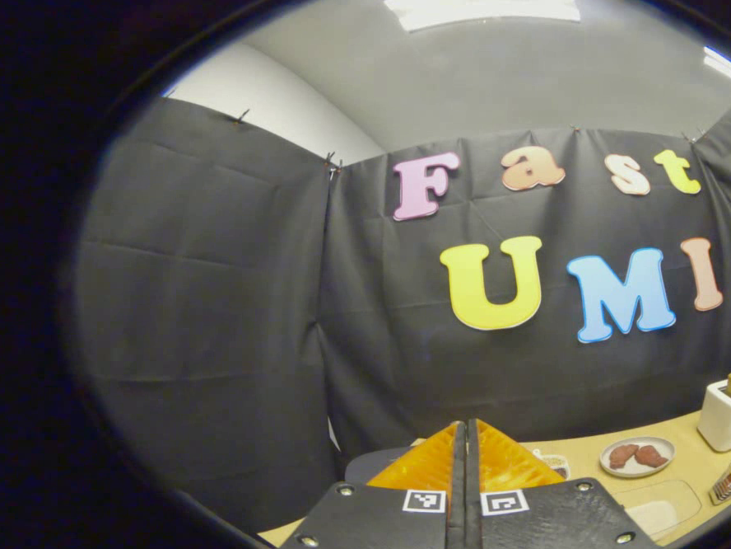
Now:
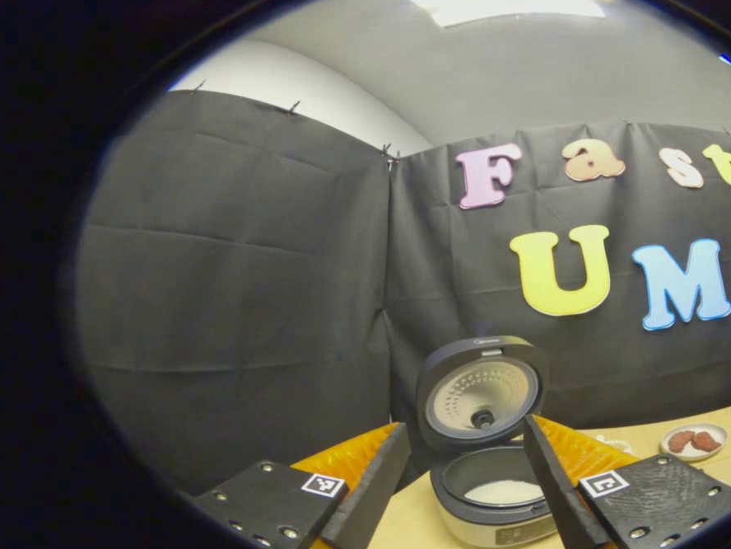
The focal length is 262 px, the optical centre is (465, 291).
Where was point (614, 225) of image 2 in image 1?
[549, 235]
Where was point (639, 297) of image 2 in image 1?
[573, 310]
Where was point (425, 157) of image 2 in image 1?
[365, 166]
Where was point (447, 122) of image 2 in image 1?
[399, 128]
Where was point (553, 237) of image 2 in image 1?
[484, 249]
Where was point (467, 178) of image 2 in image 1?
[403, 189]
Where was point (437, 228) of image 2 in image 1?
[370, 241]
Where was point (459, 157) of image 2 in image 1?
[397, 166]
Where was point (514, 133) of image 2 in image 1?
[455, 141]
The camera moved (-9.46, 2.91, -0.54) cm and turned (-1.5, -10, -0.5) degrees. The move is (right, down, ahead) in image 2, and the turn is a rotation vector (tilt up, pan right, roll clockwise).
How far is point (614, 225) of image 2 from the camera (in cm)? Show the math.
In image 1: (549, 235)
Lens distortion: too large to triangulate
Estimated depth ≈ 81.9 cm
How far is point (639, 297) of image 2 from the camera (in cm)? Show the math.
In image 1: (573, 310)
Lens distortion: too large to triangulate
Estimated depth ≈ 74.3 cm
